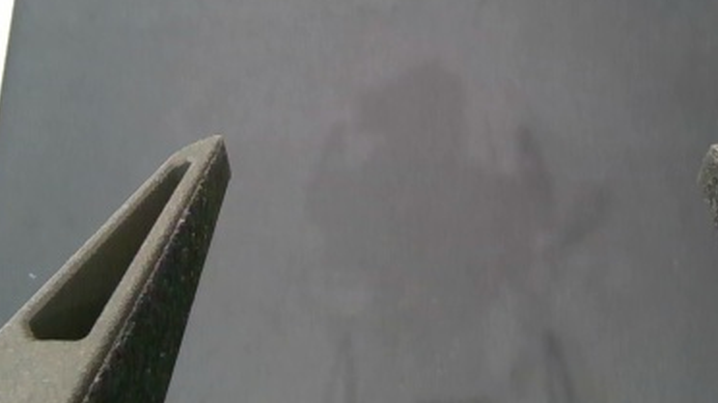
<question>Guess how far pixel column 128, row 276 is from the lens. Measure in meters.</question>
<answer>Its depth is about 0.090 meters.</answer>
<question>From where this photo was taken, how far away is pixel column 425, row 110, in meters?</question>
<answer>Close to 0.359 meters.</answer>
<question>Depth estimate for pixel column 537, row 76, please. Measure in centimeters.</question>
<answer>Somewhere near 35.6 centimeters.</answer>
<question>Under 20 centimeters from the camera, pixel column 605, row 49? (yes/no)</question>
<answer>no</answer>
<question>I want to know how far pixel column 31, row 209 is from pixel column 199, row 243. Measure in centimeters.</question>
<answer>The distance is about 30.3 centimeters.</answer>
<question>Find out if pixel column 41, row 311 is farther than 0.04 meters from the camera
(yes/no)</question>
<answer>yes</answer>
